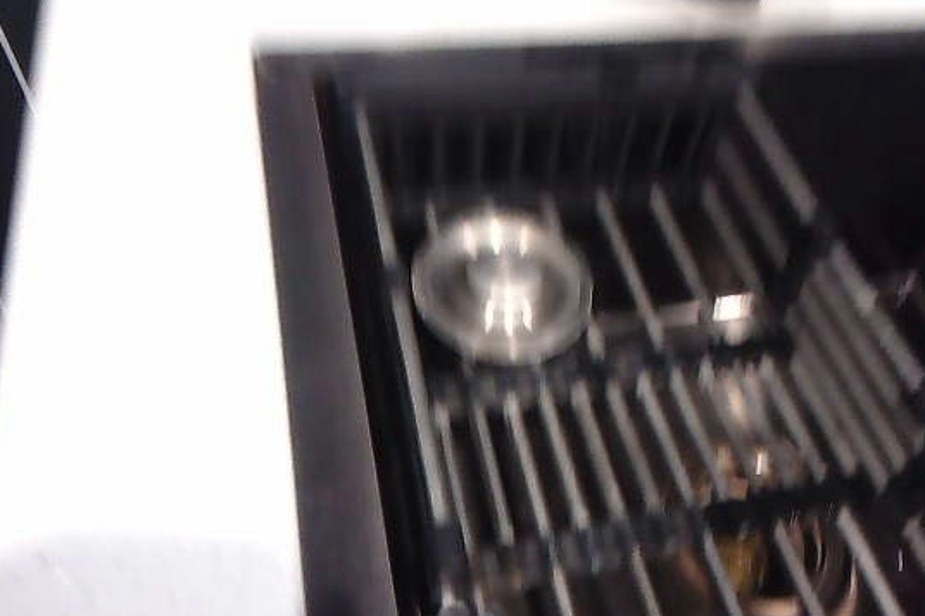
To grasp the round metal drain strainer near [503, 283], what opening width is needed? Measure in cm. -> 8.8 cm.
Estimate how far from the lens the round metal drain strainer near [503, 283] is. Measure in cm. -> 36.6 cm.
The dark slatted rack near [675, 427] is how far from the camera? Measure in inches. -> 14.1 in.
